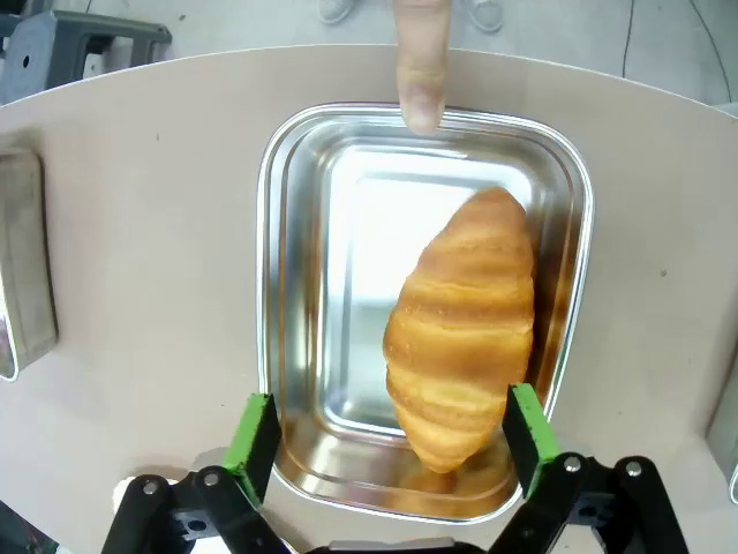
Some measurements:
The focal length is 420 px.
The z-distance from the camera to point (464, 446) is 19.1cm.
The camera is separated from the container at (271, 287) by 17.2cm.
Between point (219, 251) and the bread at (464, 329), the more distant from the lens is point (219, 251).
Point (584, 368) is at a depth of 20.8cm.
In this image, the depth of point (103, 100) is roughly 21.5cm.
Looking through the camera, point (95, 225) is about 24.2cm away.
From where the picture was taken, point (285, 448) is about 20.2cm away.
